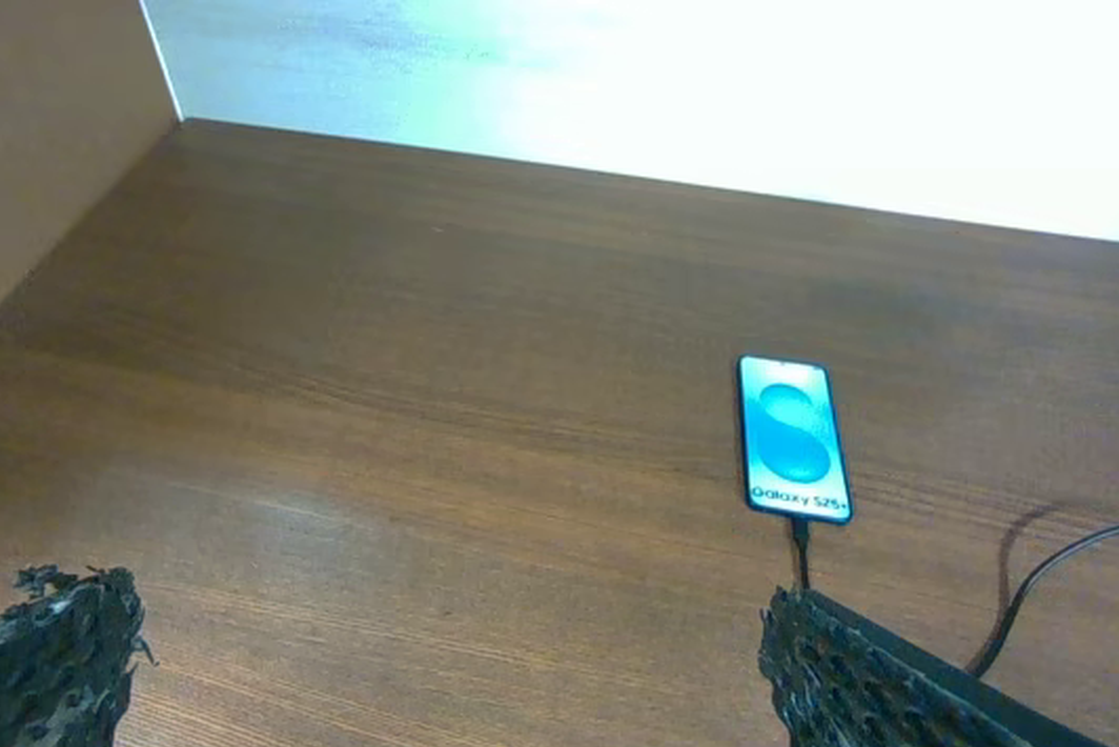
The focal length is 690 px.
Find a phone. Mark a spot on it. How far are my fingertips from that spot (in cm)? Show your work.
Where the fingertips would meet: pixel (458, 621), depth: about 9.5 cm
Phone: pixel (791, 438), depth: about 55.0 cm
Ahead = object depth - fingertip depth = 55.0 - 9.5 = 45.5 cm
Right of the fingertips: about 26.5 cm
Down from the fingertips: about 1.4 cm
Distance = sqrt(ahead^2 + right^2 + down^2) = sqrt(45.5^2 + 26.5^2 + 1.4^2) = 52.7 cm
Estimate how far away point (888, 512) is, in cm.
51.7
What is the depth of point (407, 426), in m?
0.56
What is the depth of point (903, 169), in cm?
73.6
